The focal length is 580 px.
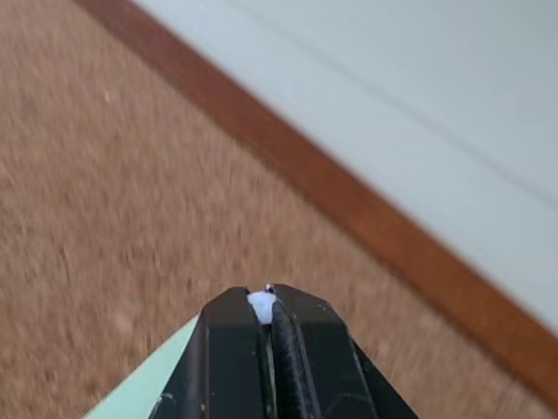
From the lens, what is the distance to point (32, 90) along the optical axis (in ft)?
0.58

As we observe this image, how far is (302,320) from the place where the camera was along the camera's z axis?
8.0 centimetres

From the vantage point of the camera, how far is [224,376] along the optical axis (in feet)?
0.22

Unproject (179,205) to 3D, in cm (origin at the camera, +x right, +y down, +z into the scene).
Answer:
(-2.7, -0.1, 15.1)

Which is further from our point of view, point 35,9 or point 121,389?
point 35,9

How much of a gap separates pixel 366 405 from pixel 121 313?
0.07m

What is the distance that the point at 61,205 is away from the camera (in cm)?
14.4

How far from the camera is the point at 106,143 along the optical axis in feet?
0.54

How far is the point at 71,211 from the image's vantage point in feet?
0.47

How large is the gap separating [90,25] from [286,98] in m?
0.08

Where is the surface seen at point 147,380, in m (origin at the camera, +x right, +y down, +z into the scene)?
(-0.027, 0.035, 0.114)

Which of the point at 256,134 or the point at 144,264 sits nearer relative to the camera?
the point at 144,264

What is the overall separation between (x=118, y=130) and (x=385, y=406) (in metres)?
0.13

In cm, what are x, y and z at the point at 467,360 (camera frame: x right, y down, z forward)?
(4.2, 3.4, 13.3)

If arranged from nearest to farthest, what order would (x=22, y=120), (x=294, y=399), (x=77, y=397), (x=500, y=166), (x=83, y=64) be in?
(x=294, y=399) < (x=77, y=397) < (x=22, y=120) < (x=83, y=64) < (x=500, y=166)

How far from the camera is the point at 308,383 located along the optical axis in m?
0.07

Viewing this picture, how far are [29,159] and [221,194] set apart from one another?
0.06 m

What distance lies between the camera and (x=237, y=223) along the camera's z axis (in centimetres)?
15.1

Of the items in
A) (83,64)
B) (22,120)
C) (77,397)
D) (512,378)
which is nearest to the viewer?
(77,397)

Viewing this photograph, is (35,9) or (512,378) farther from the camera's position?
(35,9)

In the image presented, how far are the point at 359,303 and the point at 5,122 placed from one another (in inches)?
4.48

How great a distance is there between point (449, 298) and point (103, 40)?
14.6 cm

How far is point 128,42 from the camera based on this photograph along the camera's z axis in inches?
8.00
